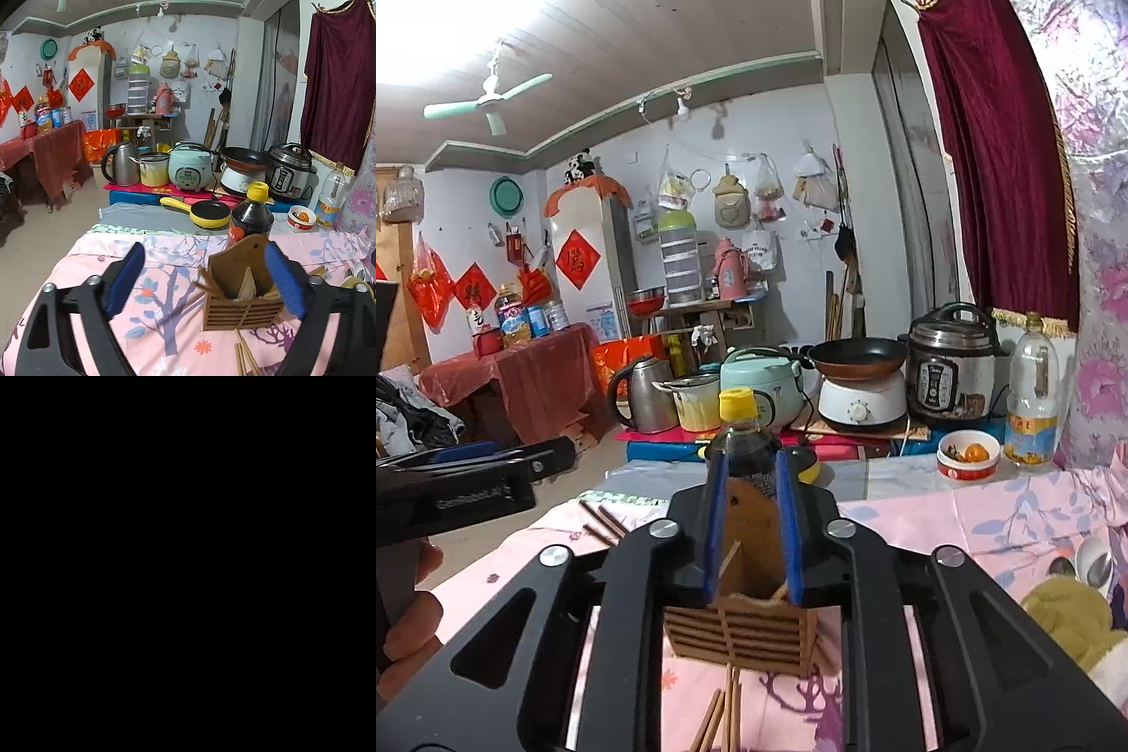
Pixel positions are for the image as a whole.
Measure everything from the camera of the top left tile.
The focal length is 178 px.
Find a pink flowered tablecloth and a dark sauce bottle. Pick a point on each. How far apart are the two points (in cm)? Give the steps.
Pink flowered tablecloth: pixel (162, 332), depth ≈ 25.8 cm
Dark sauce bottle: pixel (251, 219), depth ≈ 27.4 cm
Difference across the image ≈ 27.0 cm
Depth difference = 27.4 − 25.8 = 1.6 cm
Total distance = √(difference across the image² + depth difference²) = √(27.0² + 1.6²) = 27.0 cm
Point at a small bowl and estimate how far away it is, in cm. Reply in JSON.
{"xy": [302, 218], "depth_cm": 63.4}
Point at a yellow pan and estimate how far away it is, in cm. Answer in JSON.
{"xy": [209, 212], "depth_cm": 64.3}
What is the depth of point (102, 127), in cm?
185.3
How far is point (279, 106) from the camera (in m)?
1.866
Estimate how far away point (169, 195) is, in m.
0.828
